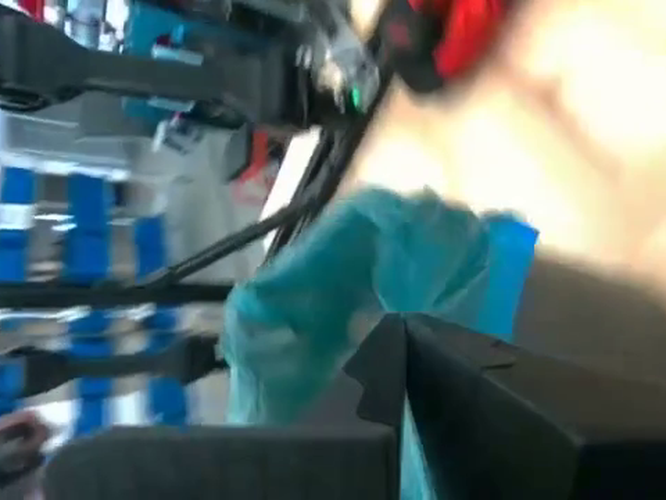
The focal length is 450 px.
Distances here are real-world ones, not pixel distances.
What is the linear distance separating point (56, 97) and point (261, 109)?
20.6cm

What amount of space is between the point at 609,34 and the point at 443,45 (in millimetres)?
147

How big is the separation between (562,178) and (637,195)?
61 mm

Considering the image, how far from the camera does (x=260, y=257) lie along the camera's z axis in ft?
2.917

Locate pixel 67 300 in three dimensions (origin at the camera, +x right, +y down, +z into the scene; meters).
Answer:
(-0.382, 0.073, 0.664)

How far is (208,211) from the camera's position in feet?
12.952

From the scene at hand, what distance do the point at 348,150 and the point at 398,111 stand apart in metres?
0.099

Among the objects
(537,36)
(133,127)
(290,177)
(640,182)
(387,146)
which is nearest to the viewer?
(640,182)

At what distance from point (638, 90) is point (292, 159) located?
1.917 feet

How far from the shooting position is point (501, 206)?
405 mm

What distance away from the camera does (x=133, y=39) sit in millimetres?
2121

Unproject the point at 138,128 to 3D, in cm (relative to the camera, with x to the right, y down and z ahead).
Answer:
(-119.1, -74.4, 281.4)

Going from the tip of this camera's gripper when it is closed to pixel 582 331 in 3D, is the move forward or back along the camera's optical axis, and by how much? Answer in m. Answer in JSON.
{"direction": "forward", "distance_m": 0.222}

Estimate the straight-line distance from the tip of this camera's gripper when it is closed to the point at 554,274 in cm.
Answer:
29.5

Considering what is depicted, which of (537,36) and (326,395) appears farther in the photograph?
(537,36)

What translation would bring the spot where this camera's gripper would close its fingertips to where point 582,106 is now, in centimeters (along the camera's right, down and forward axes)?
(17.9, -13.2, 23.2)

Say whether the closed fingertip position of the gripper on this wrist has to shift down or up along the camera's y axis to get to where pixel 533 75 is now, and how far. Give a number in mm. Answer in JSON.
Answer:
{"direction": "up", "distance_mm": 171}

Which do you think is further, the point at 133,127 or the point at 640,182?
the point at 133,127

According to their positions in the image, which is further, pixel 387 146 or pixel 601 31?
pixel 387 146

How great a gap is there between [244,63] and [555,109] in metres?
0.337

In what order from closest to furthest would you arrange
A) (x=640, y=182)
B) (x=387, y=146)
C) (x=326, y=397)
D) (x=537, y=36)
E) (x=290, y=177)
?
(x=326, y=397), (x=640, y=182), (x=537, y=36), (x=387, y=146), (x=290, y=177)

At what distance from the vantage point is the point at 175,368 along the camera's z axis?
0.937 m

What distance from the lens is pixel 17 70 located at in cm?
45.1

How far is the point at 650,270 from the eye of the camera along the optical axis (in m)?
0.292

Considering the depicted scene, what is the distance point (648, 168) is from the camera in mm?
296

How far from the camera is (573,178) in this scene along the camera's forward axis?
0.344 metres

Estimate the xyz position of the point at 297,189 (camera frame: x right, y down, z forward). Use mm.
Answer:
(-56, -97, 732)
